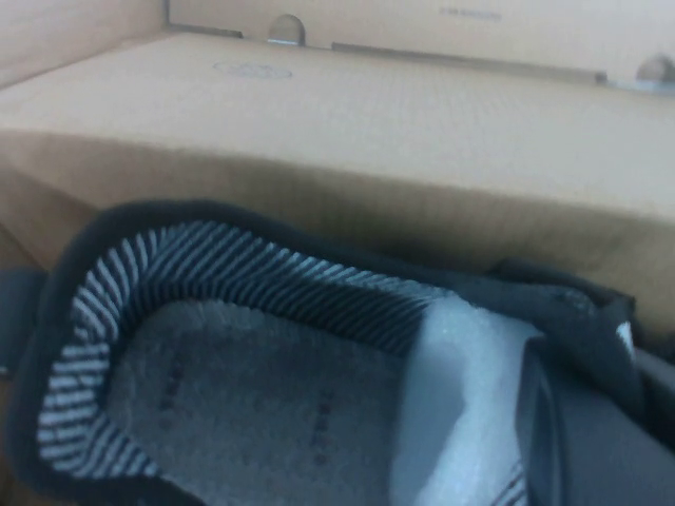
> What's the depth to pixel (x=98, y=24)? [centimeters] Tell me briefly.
From the viewpoint of this photo, pixel (x=98, y=24) is 28.0cm away.
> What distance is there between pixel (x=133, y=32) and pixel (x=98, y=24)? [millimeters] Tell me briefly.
The segment joining pixel (x=133, y=32) and pixel (x=98, y=24) has a length of 32mm.
